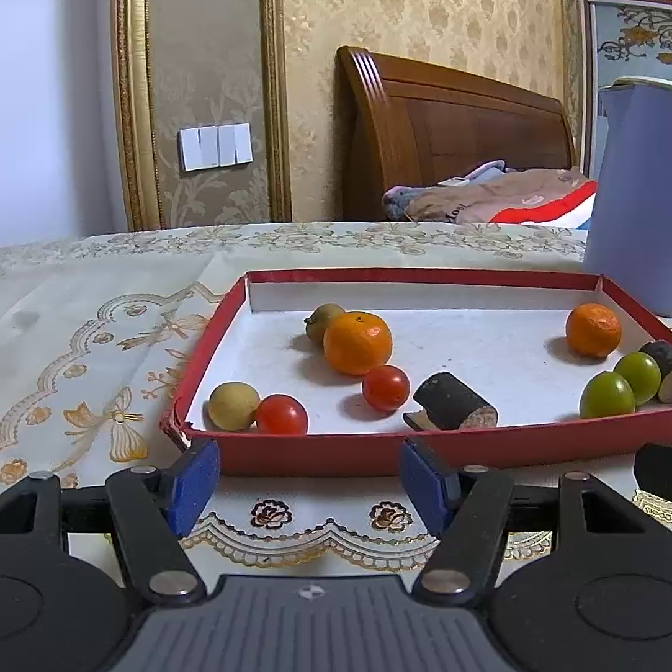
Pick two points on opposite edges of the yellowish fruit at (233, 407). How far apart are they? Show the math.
Actual span ≈ 2.6 cm
Opposite edges: (208, 398), (253, 415)
Apparent span = √((253 − 208)² + (415 − 398)²) = 48 px
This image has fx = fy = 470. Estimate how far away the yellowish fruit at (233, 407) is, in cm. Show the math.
Depth = focal length × actual span / apparent span = 470 × 2.6 / 48 = 25.5 cm
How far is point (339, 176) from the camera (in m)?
1.286
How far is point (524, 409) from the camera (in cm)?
25.9
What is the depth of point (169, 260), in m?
0.524
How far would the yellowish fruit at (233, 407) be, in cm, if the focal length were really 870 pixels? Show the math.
Depth = focal length × actual span / apparent span = 870 × 2.6 / 48 = 47.1 cm
